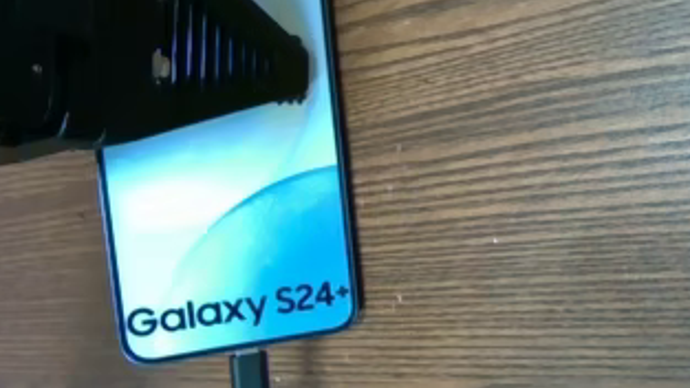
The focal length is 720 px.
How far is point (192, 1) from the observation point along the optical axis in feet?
0.685

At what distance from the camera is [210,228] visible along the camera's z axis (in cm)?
24.4

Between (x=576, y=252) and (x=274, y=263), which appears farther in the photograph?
(x=274, y=263)

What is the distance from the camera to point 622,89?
193mm

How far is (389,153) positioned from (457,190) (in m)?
0.029

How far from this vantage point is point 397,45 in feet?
0.785

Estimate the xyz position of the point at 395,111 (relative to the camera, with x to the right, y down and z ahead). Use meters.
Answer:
(0.018, -0.028, 0.242)

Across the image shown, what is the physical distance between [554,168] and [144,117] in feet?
0.372

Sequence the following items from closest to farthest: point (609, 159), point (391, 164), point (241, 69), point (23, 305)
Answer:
point (609, 159), point (241, 69), point (391, 164), point (23, 305)

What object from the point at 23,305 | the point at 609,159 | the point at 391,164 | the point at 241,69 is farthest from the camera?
the point at 23,305

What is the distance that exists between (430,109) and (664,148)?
77 mm

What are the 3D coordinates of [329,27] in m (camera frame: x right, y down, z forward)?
(-0.004, -0.057, 0.250)

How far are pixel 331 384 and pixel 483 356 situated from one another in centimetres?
6.7

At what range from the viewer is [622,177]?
19.5 centimetres

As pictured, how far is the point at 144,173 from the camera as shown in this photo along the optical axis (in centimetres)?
23.6

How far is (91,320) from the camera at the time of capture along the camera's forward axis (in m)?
0.356

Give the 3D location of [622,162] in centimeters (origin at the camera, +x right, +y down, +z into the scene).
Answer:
(8.0, -0.9, 19.5)

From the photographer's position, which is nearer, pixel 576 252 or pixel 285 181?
pixel 576 252

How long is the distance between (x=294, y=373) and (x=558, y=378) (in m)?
0.109

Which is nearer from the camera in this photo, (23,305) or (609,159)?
(609,159)

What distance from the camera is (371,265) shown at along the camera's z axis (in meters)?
0.254

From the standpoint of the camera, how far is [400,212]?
0.803 feet

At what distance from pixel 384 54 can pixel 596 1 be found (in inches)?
2.94
